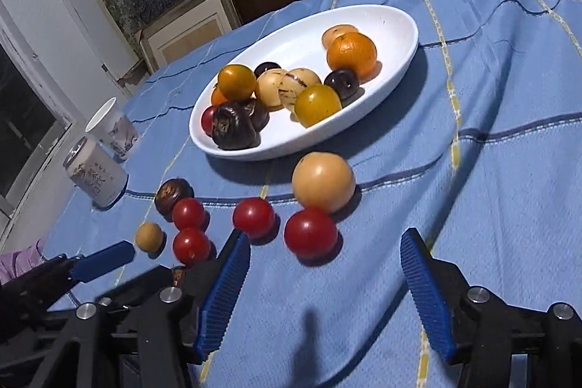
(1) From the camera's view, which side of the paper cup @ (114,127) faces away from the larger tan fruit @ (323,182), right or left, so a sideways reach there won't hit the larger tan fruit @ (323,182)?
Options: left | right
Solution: left
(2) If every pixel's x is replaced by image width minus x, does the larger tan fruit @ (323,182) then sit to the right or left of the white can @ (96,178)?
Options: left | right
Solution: left
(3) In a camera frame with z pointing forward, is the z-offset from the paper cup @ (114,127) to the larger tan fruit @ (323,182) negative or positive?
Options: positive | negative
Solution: negative
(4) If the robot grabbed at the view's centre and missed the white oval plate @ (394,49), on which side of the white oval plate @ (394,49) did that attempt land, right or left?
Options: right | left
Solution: left
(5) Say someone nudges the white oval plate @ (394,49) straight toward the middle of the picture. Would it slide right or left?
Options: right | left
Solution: left
